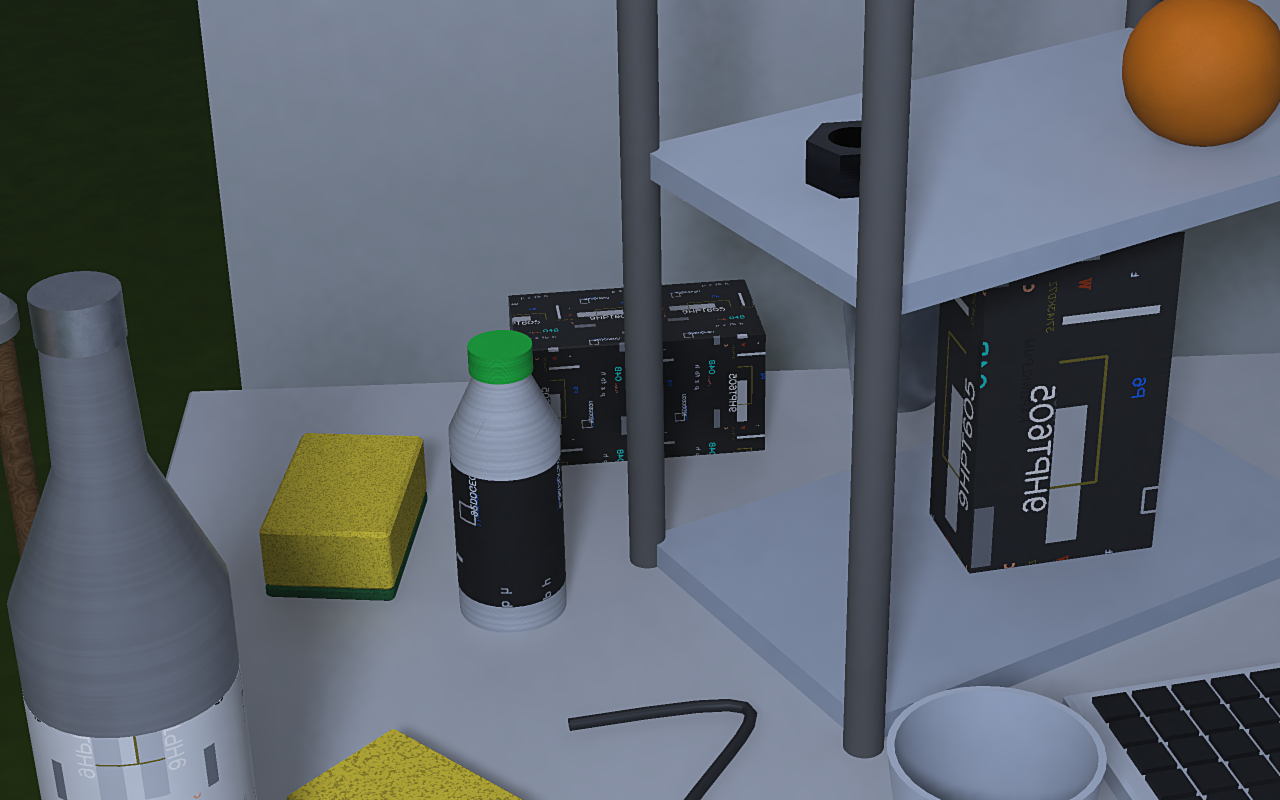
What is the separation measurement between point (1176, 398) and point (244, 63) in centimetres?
63.4

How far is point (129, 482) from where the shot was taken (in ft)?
2.493

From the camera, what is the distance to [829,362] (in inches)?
63.35

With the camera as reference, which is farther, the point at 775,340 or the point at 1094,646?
the point at 775,340

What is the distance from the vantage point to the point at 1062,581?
1102 mm

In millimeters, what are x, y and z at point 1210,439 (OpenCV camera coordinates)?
(313, 22, 1249)

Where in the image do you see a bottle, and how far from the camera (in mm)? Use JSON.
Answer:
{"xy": [119, 587], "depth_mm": 759}

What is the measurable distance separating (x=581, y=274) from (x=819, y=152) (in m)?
0.591

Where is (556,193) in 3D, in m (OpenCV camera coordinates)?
(-0.056, -0.140, 1.539)

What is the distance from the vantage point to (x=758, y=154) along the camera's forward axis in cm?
103.5

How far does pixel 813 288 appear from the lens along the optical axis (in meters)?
1.581

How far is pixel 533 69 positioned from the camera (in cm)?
149.7

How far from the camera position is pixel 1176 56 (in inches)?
39.22

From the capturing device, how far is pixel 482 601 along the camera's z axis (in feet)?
3.576

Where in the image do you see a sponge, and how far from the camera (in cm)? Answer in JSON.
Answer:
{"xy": [344, 517], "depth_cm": 111.7}

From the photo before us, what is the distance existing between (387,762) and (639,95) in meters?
0.315

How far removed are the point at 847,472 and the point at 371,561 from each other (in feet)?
0.850

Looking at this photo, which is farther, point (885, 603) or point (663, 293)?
point (663, 293)

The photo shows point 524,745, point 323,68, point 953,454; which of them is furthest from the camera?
point 323,68
